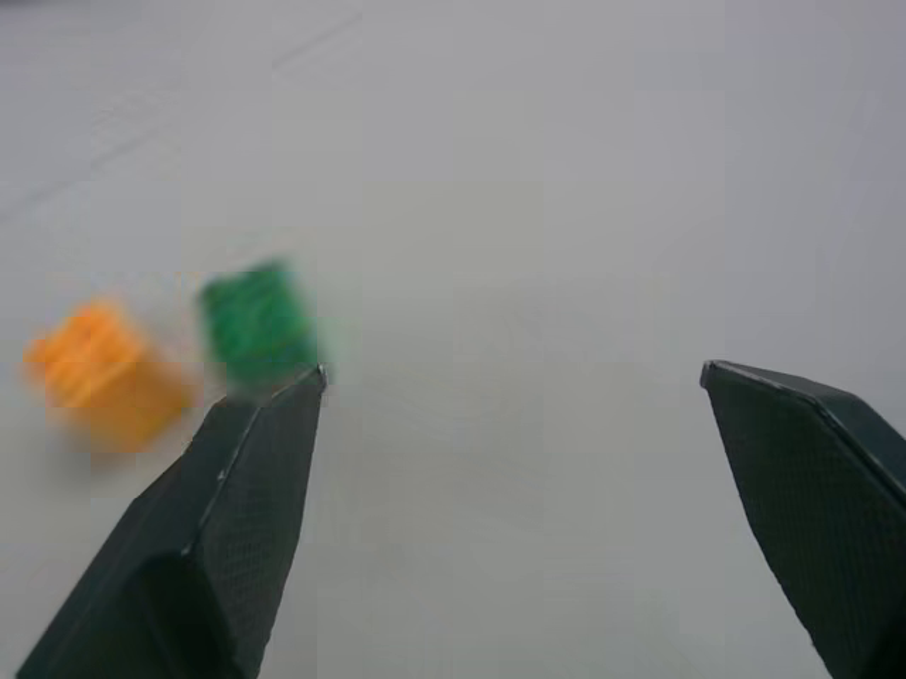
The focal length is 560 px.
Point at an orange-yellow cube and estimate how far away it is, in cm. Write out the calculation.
Pixel: (99, 371)
Opposite edges: (59, 329), (158, 432)
Apparent size = sqrt((158 - 59)^2 + (432 - 329)^2) = 143 px
Physical size: about 4.6 cm
Depth = focal length * physical size / apparent size = 560 * 4.6 / 143 = 18.0 cm
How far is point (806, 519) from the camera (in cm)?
7.2
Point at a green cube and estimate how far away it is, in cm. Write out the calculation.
Pixel: (262, 340)
Opposite edges: (208, 342), (303, 313)
Apparent size = sqrt((303 - 208)^2 + (342 - 313)^2) = 99 px
Physical size: about 3.1 cm
Depth = focal length * physical size / apparent size = 560 * 3.1 / 99 = 17.5 cm
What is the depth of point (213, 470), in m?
0.06
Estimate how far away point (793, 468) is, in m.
0.07
